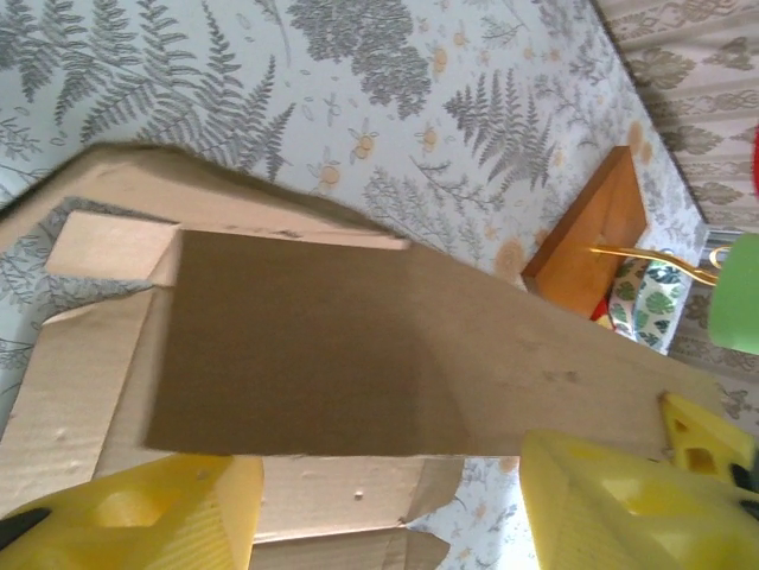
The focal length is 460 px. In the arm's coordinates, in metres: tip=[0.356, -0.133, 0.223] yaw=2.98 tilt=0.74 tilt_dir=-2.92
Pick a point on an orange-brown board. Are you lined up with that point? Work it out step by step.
Orange-brown board: at (571, 276)
Where the gripper would land if lowered vertically: (392, 455)
Offset right in the image ≈ 0.404 m
Offset up in the image ≈ -0.035 m, ignoring height (the point only appears above the landing spot because of the viewpoint)
Image right, in the arm's axes = (cos(yaw), sin(yaw)) = (cos(2.98), sin(2.98)) = (-0.987, 0.161)
Image up, in the arm's axes = (-sin(yaw), cos(yaw)) = (-0.161, -0.987)
Move = offset right * image right + offset up * image up = 0.404 * (-0.987, 0.161) + (-0.035) * (-0.161, -0.987) = (-0.393, 0.100) m
Goal = tip + move = (0.356, -0.133) + (-0.393, 0.100) = (-0.037, -0.033) m
Distance to move = sqrt((-0.393)^2 + 0.100^2) = 0.406 m
Lined up (within 0.02 m)? 0.406 >= 0.02, so no
